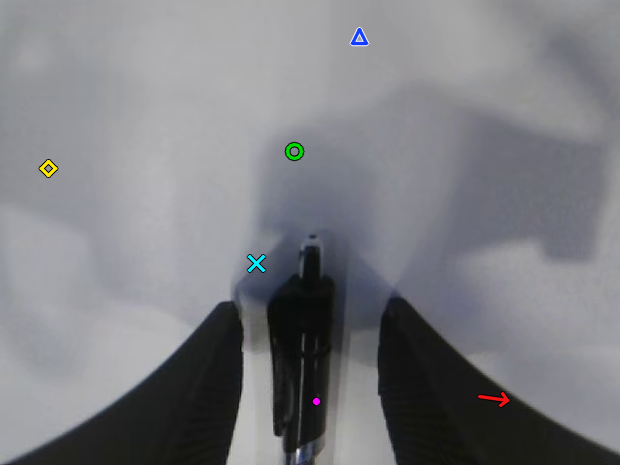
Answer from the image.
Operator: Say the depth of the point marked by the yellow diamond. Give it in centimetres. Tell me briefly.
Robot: Close to 11.6cm.
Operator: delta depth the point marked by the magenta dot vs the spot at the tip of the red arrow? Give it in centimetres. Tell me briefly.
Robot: Close to 4.7cm.
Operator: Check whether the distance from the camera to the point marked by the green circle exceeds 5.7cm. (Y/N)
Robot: Y
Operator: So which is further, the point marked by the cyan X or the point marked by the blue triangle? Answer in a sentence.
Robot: I think the point marked by the cyan X.
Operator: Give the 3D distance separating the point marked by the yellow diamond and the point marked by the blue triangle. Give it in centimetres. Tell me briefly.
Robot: Around 8.0cm.
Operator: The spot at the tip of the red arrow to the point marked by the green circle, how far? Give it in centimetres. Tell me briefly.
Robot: roughly 6.4cm
